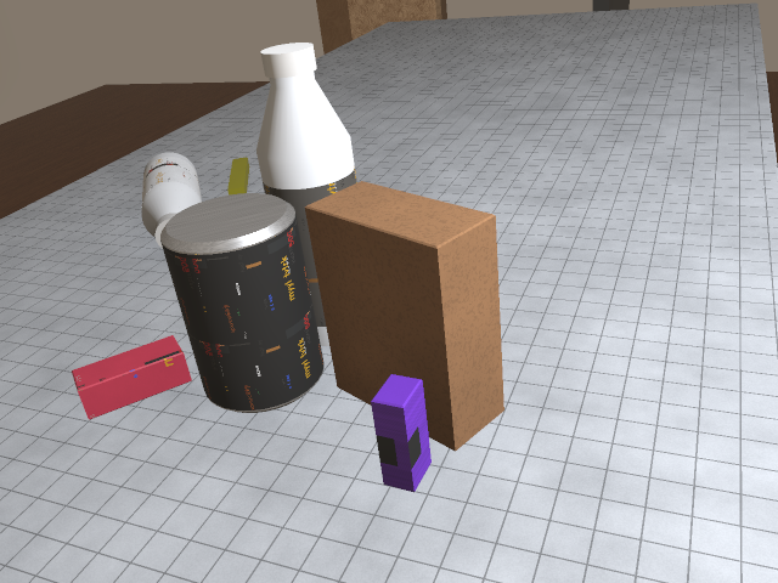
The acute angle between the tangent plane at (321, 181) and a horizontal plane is 89°.
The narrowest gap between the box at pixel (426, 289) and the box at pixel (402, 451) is 1.3 centimetres.
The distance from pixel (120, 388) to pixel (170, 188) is 24.4 centimetres.
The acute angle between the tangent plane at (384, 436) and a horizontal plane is 90°.
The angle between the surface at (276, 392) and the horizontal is 90°.
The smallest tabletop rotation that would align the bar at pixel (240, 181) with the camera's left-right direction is 82°.
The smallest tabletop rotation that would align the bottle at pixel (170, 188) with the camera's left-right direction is 74°.
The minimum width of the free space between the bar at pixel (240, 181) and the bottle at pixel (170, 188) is 2.8 centimetres.
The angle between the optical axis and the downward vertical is 61°.
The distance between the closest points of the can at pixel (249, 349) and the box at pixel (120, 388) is 1.1 centimetres.
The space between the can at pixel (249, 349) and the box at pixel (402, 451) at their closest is 7.9 centimetres.
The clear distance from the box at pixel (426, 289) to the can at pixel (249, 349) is 1.2 centimetres.
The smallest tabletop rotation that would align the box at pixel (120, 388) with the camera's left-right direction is 29°.
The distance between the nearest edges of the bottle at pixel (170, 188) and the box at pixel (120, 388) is 15.8 centimetres.
